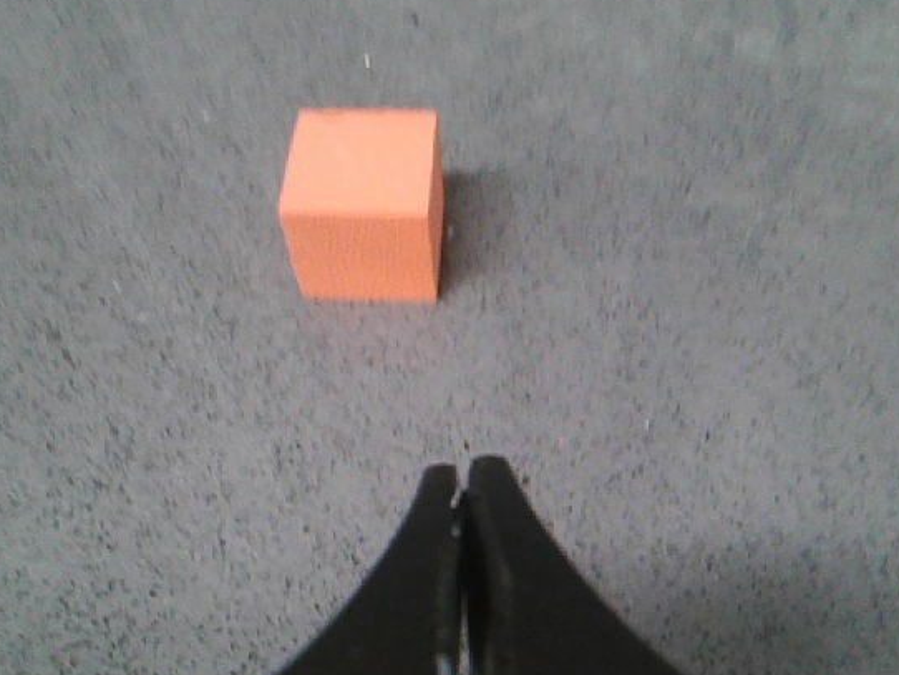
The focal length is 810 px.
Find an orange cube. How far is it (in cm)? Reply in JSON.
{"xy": [360, 208], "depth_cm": 31.9}
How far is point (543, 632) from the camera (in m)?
0.07
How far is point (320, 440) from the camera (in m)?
0.33
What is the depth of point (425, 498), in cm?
10.1
